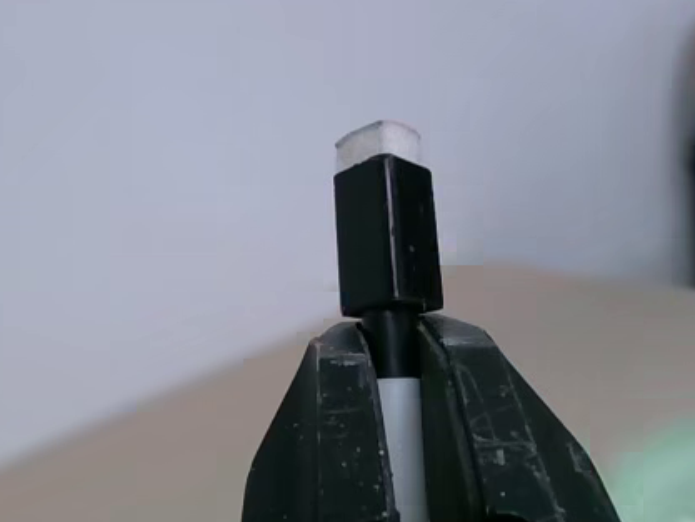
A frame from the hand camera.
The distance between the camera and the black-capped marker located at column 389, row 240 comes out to 4 inches.
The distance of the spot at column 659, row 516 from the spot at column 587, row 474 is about 14 inches.
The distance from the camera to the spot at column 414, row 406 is 4 inches.
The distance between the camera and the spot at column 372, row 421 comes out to 3 inches.
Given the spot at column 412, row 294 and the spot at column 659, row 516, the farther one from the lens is the spot at column 659, row 516.
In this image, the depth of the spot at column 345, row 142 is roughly 5 inches.
